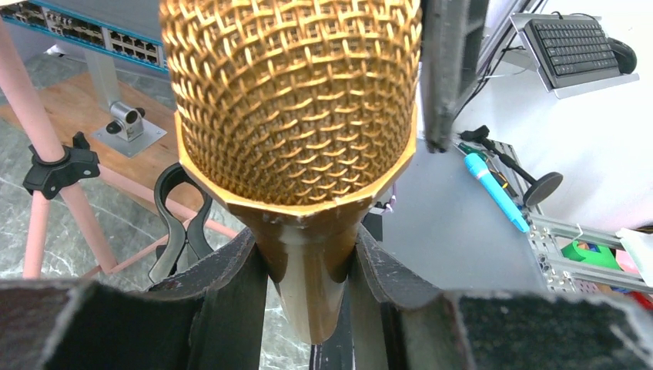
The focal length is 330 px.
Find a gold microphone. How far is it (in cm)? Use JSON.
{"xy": [293, 69], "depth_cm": 5.8}
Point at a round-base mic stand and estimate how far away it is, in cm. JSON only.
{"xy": [545, 185], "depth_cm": 82.5}
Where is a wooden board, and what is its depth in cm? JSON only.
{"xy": [75, 113], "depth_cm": 66.7}
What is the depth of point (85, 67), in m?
0.786
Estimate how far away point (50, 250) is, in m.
0.505
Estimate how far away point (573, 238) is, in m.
0.819
